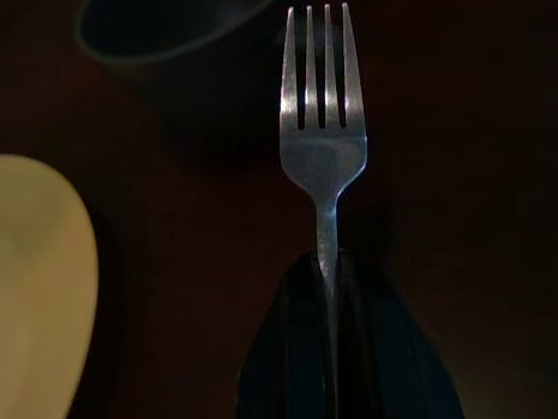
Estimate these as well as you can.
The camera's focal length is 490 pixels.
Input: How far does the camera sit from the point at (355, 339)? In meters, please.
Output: Roughly 0.082 m from the viewpoint.
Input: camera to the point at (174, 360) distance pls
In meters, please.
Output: 0.159 m.
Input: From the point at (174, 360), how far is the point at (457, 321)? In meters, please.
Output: Looks like 0.089 m.
